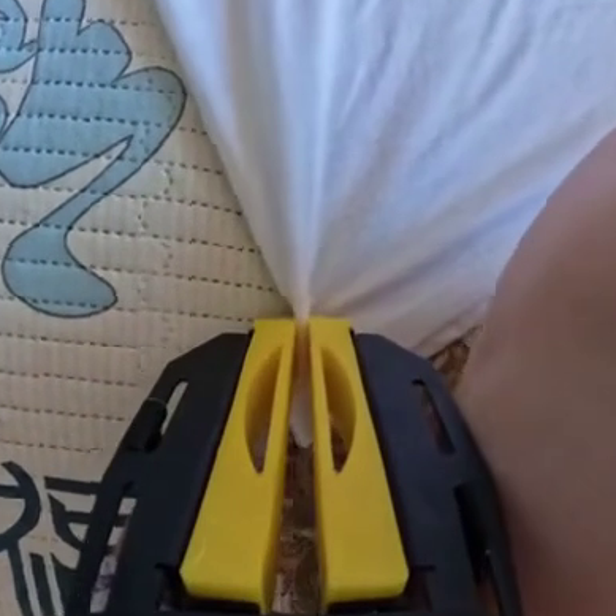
the spot at (x=116, y=21) depth value:
6 in
the spot at (x=7, y=159) to the spot at (x=349, y=189) straight line:
5 in
the spot at (x=349, y=189) depth estimate:
7 in
